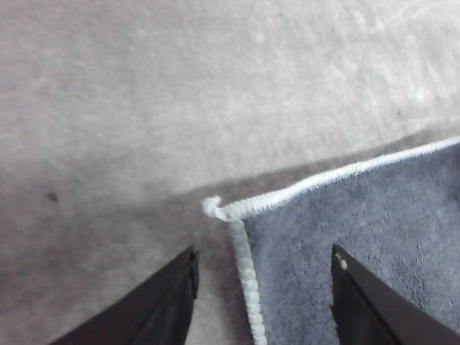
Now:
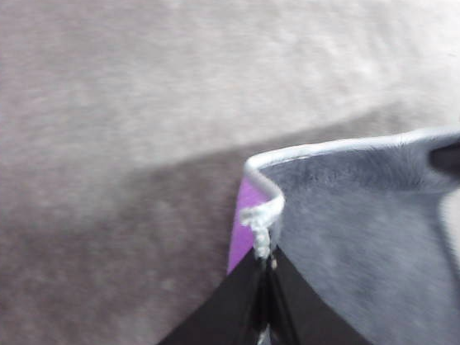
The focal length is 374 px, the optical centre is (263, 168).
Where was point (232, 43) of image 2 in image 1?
[303, 71]
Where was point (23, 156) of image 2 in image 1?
[148, 159]
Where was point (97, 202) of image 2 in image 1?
[198, 200]
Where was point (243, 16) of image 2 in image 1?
[313, 47]
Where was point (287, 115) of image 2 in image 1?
[348, 136]
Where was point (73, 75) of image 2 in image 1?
[184, 96]
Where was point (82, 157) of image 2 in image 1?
[189, 162]
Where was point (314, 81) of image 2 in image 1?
[372, 106]
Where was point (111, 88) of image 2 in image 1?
[211, 108]
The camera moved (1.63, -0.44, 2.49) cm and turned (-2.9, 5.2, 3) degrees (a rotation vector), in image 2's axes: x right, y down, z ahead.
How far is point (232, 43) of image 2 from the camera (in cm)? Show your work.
In image 1: (303, 71)
Lens distortion: small
Without the rotation = (303, 71) rotated by (2.9, -5.2, -3) degrees = (264, 50)
Shift in x = 264 - 232 = 32 px
Pixels from centre = 264 - 263 = 1 px
Depth = (focal length × move right - pixels from centre × move ahead) / shift = (374 × 1.63 - 1 × 2.49) / 32 = (609.62 - 2.49) / 32 = 607.13 / 32 = 19.0 cm
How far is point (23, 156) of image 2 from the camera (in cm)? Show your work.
In image 1: (148, 159)
Lens distortion: small
Without the rotation = (148, 159) rotated by (2.9, -5.2, -3) degrees = (109, 147)
Shift in x = 109 - 23 = 86 px
Pixels from centre = 109 - 263 = -154 px
Depth = (focal length × move right - pixels from centre × move ahead) / shift = (374 × 1.63 - (-154) × 2.49) / 86 = (609.62 - (-383.46)) / 86 = 993.08 / 86 = 11.5 cm
